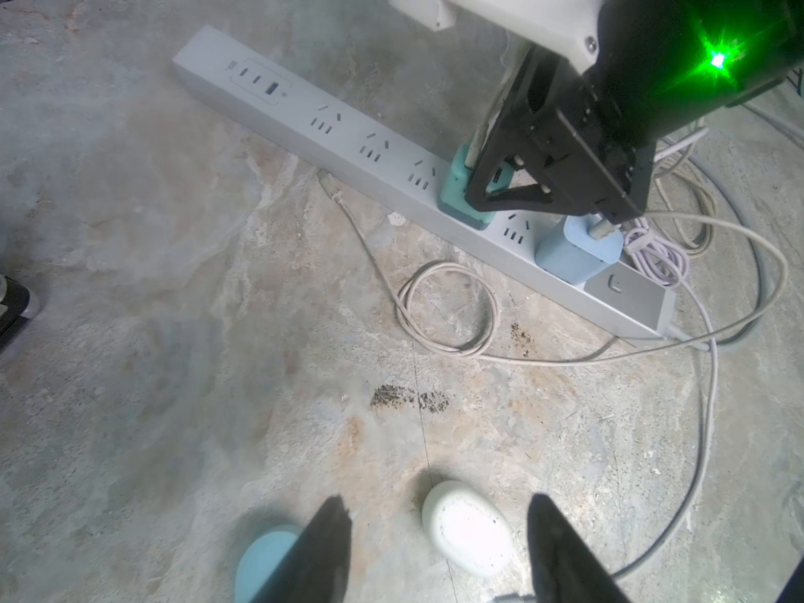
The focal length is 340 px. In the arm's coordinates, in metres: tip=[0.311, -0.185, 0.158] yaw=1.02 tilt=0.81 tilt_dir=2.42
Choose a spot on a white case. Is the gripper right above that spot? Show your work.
White case: at (466, 528)
Spot straight below the gripper: (398, 465)
Error right in the image ≈ 0.040 m
Error up in the image ≈ -0.032 m
Image right, in the arm's axes = (cos(yaw), sin(yaw)) = (cos(1.02), sin(1.02)) = (0.523, 0.852)
Image up, in the arm's axes = (-sin(yaw), cos(yaw)) = (-0.852, 0.523)
Move = error right × image right + error up × image up = 0.040 × (0.523, 0.852) + (-0.032) × (-0.852, 0.523) = (0.048, 0.017) m
New position = tip + move = (0.311, -0.185) + (0.048, 0.017) = (0.359, -0.168) m
Length of the move = √(0.048² + 0.017²) = 0.051 m
Lined up (within 0.02 m)? 0.051 ≥ 0.02, so no
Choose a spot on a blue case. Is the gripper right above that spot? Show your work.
Blue case: at (265, 557)
Spot straight below the gripper: (398, 465)
Error right in the image ≈ -0.073 m
Error up in the image ≈ -0.041 m
Image right, in the arm's axes = (cos(yaw), sin(yaw)) = (cos(1.02), sin(1.02)) = (0.523, 0.852)
Image up, in the arm's axes = (-sin(yaw), cos(yaw)) = (-0.852, 0.523)
Move = error right × image right + error up × image up = -0.073 × (0.523, 0.852) + (-0.041) × (-0.852, 0.523) = (-0.003, -0.084) m
New position = tip + move = (0.311, -0.185) + (-0.003, -0.084) = (0.308, -0.269) m
Length of the move = √((-0.003)² + (-0.084)²) = 0.084 m
Lined up (within 0.02 m)? 0.084 ≥ 0.02, so no
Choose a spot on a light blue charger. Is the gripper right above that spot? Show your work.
Light blue charger: at (573, 255)
Spot straight below the gripper: (398, 465)
Error right in the image ≈ 0.114 m
Error up in the image ≈ 0.129 m
Image right, in the arm's axes = (cos(yaw), sin(yaw)) = (cos(1.02), sin(1.02)) = (0.523, 0.852)
Image up, in the arm's axes = (-sin(yaw), cos(yaw)) = (-0.852, 0.523)
Move = error right × image right + error up × image up = 0.114 × (0.523, 0.852) + 0.129 × (-0.852, 0.523) = (-0.050, 0.165) m
New position = tip + move = (0.311, -0.185) + (-0.050, 0.165) = (0.261, -0.020) m
Length of the move = √((-0.050)² + 0.165²) = 0.172 m
Lined up (within 0.02 m)? 0.172 ≥ 0.02, so no
